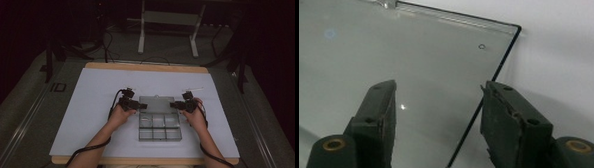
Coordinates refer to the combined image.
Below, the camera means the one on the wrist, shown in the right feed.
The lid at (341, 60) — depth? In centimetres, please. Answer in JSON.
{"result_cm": 17}
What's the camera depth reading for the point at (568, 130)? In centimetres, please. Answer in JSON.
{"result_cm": 12}
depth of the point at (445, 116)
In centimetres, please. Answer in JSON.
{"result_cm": 14}
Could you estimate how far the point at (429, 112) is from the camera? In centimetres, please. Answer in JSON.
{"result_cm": 14}
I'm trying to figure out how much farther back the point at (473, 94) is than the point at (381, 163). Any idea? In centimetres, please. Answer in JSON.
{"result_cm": 7}
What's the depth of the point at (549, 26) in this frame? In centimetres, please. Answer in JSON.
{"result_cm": 14}
